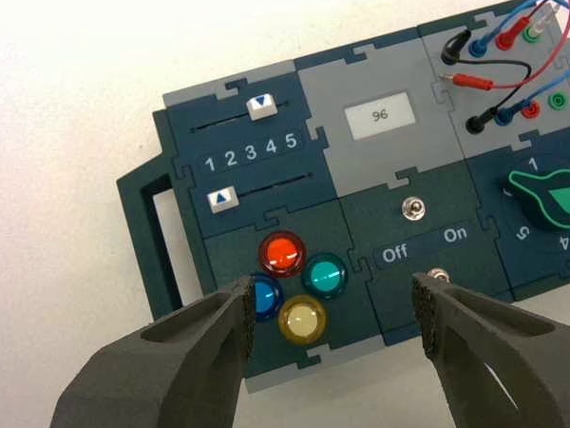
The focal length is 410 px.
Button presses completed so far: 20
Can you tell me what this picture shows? A robot's gripper is above a dark green, blue and grey board fitted with round coloured buttons, sliders, toggle switches, a knob and plugged-in cables, all on a pale surface.
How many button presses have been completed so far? 20 presses
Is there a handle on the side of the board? Yes, there is.
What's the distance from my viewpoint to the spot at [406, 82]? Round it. 31 cm
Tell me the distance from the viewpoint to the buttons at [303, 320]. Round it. 28 cm
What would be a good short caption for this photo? Gripper over a modular control board
